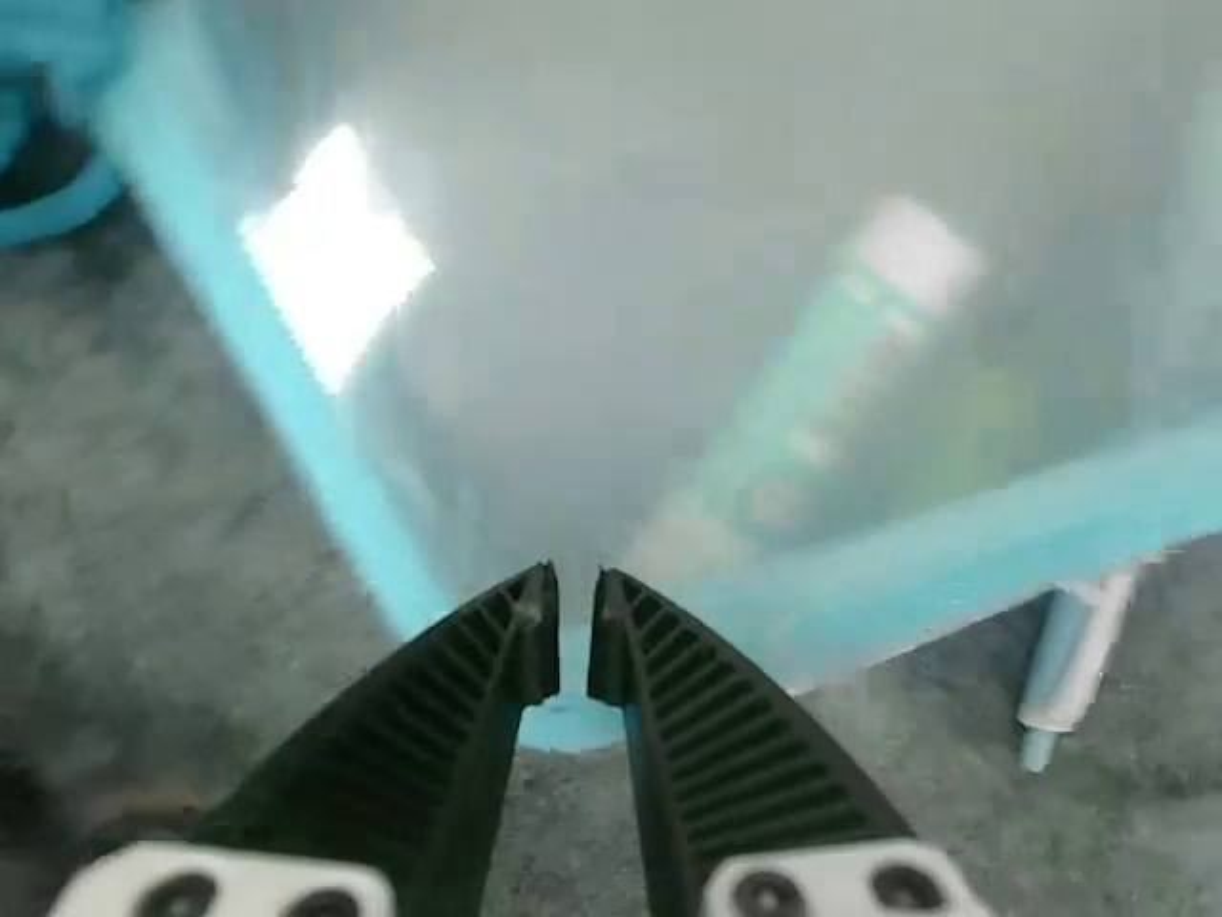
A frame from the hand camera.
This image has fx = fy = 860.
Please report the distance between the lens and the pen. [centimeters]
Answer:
~17.7 centimeters
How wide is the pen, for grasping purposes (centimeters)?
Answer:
~1.4 centimeters
